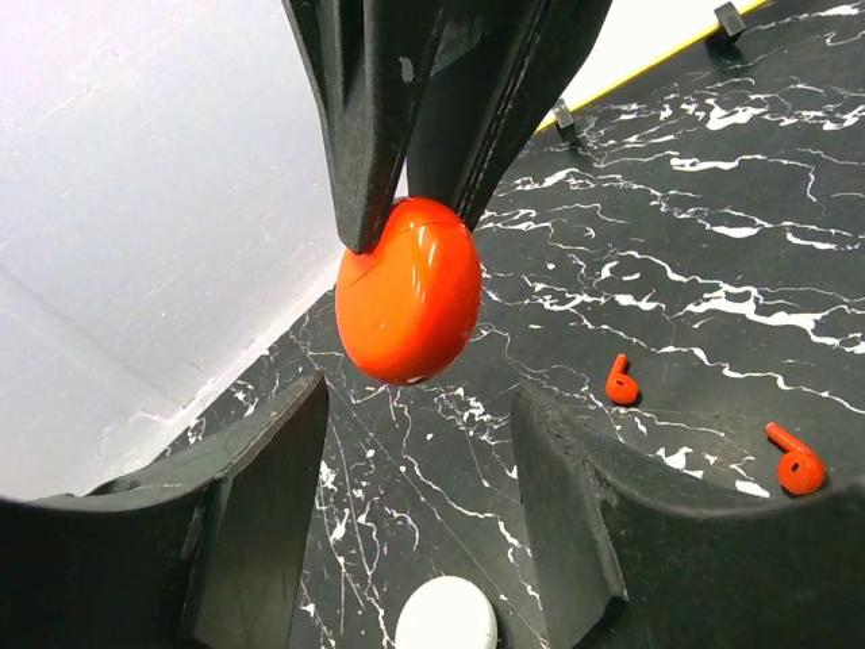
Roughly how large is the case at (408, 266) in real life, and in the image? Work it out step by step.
Actual span ≈ 4.6 cm
Endpoints: (408, 198), (408, 383)
Span in pixels = 383 − 198 = 185 px
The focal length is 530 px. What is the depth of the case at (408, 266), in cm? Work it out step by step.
Distance from the camera = focal length × actual span / span in pixels = 530 × 4.6 / 185 = 13.2 cm
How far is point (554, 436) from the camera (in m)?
0.100
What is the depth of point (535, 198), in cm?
47.2
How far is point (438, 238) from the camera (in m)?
0.123
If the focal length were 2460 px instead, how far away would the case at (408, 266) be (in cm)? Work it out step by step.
Distance from the camera = focal length × actual span / span in pixels = 2460 × 4.6 / 185 = 61.2 cm
